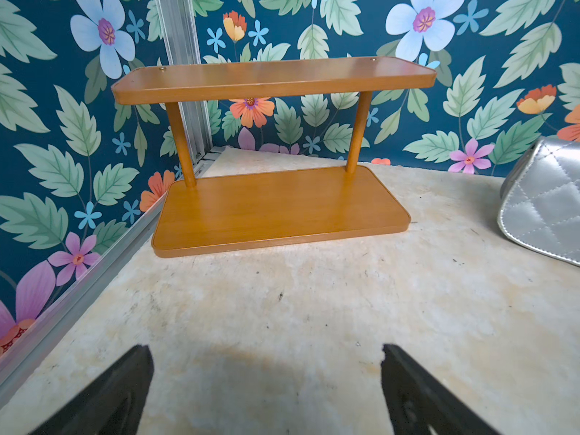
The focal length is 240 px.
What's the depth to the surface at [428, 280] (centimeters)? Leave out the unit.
24.6
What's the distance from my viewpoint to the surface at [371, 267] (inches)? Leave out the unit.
10.0
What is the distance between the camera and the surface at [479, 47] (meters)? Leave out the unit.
0.338
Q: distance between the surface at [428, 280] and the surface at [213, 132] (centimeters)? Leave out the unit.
41.3
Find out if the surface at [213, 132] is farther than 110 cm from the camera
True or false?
false
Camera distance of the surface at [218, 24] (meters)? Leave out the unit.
0.366
